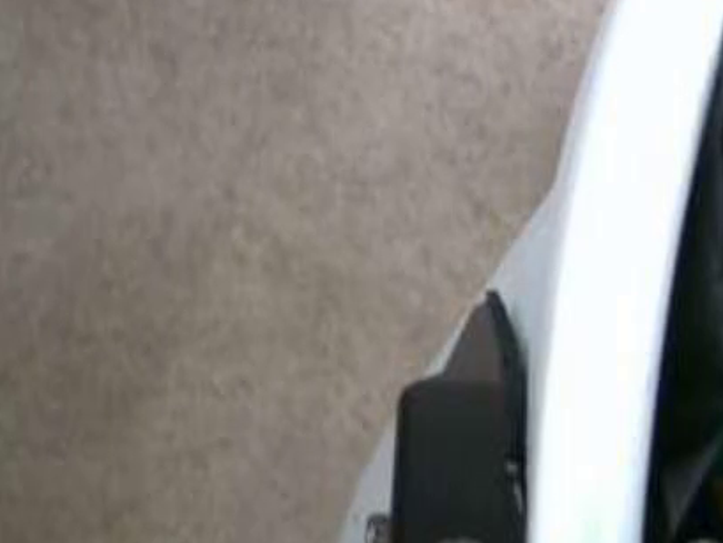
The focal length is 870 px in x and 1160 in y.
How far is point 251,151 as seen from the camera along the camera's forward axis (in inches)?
21.03

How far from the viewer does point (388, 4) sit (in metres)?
0.603

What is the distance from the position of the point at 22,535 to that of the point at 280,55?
269 mm

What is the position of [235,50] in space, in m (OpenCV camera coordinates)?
(-0.077, -0.104, 0.567)

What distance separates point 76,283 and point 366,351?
15.7 centimetres

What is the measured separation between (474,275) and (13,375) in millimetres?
255

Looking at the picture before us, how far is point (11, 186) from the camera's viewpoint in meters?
0.501

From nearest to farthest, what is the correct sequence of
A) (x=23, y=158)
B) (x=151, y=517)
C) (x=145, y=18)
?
(x=151, y=517) < (x=23, y=158) < (x=145, y=18)

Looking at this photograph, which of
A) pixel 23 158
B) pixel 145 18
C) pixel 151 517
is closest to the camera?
pixel 151 517

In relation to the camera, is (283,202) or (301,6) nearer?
(283,202)

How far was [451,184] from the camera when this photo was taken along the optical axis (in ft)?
1.790

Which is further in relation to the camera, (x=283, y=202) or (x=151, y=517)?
(x=283, y=202)

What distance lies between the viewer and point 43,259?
0.484 meters

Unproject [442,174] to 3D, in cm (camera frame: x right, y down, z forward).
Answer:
(5.2, -4.5, 54.7)

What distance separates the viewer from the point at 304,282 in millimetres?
500

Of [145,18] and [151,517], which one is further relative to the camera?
[145,18]

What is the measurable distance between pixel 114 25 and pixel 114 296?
0.148 m

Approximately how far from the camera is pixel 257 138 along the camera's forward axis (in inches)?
21.21

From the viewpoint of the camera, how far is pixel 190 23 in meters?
0.570

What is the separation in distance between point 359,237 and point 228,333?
90mm

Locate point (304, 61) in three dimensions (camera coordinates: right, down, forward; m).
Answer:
(-0.034, -0.100, 0.570)

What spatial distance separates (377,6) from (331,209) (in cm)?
13.4

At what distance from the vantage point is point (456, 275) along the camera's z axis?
517 mm
